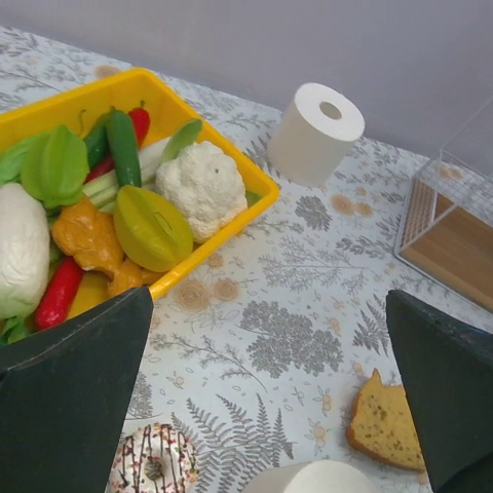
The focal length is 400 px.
> Which way could the cauliflower slide in the image and risk hitting the white roll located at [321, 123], left or right?
right
> To move the sprinkled donut toward the frame edge it is already nearest, should the wrist yaw left or right?
right
> If a box is put right beside the white roll on its right-hand side in the picture, is it horizontally closer to the sprinkled donut than the white roll is?
no
> Pulled directly away from the camera, would the sprinkled donut lead the way ahead of the white roll?
no
